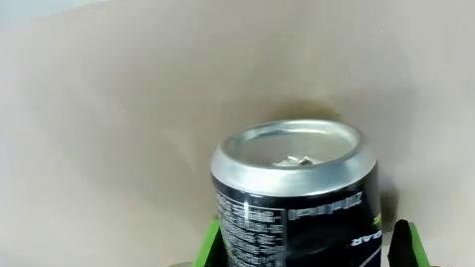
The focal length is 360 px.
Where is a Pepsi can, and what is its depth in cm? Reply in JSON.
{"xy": [297, 180], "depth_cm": 9.2}
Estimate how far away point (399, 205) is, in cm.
14.8
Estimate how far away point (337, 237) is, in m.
0.098
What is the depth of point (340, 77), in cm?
12.6
